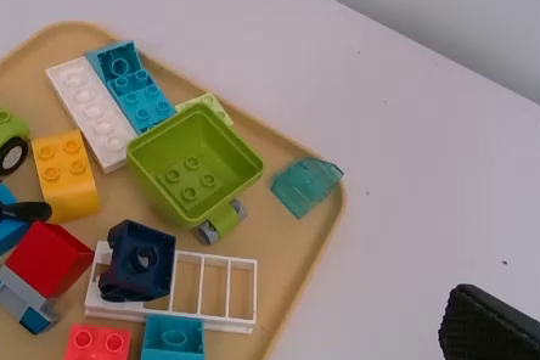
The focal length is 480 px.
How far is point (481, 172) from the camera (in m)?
0.38
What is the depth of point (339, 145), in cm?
37.2
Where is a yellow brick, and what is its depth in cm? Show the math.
Position in the image: (66, 176)
Opposite edges: (55, 134), (77, 219)
Apparent span = √((77 - 55)² + (219 - 134)²) = 88 px
Real span ≈ 5.7 cm
Depth = focal length × real span / apparent span = 480 × 5.7 / 88 = 31.1 cm
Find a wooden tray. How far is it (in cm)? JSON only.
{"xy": [283, 315], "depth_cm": 28.8}
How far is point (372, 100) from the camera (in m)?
0.41
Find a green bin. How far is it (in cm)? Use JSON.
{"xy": [193, 164], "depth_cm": 31.3}
